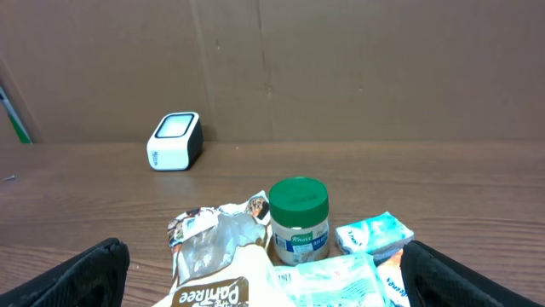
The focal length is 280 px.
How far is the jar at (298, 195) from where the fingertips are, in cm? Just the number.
20.7
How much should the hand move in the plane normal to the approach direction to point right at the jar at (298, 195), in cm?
right 2.9 / down 9.5
